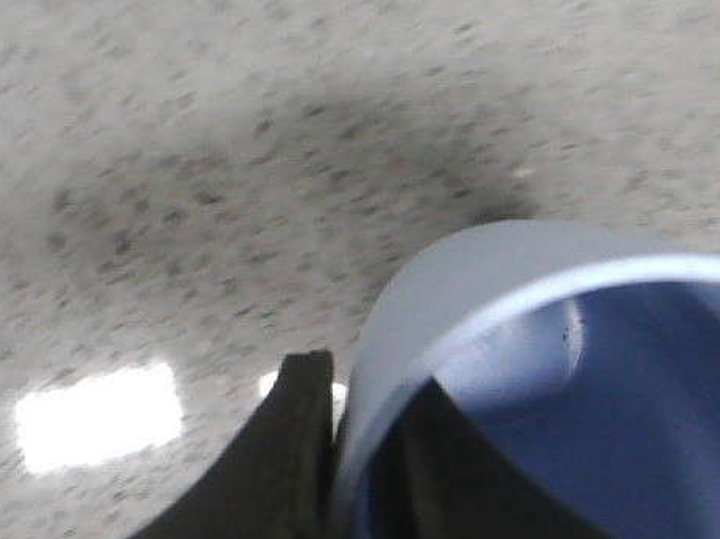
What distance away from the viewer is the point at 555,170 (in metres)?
0.208

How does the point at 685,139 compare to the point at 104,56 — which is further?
the point at 685,139

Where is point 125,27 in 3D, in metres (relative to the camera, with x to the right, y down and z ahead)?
(-0.058, -0.060, 0.186)

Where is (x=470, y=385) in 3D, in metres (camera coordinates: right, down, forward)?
(0.029, 0.030, 0.200)

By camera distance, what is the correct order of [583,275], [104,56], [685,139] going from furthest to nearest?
[685,139], [104,56], [583,275]

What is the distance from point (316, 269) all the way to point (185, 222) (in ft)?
0.117

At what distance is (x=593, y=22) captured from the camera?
205 millimetres

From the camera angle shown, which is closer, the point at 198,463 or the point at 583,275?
the point at 583,275

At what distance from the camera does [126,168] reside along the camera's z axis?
190mm

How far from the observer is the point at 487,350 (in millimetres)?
199

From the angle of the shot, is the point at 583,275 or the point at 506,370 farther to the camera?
the point at 506,370

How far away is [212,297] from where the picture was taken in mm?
197

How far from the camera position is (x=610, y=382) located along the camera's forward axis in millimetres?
182

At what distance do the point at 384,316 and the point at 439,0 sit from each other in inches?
3.58

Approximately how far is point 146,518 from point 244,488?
135 mm

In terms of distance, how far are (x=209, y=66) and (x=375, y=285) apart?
71mm

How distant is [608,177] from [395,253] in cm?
6.3

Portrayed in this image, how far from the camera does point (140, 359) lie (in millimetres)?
196

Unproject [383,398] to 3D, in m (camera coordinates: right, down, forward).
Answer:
(0.003, 0.017, 0.100)

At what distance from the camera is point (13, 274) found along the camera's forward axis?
189 mm

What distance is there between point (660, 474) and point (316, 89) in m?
0.119

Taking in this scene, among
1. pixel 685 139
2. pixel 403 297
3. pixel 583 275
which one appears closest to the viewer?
pixel 583 275

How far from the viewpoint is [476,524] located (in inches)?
2.92
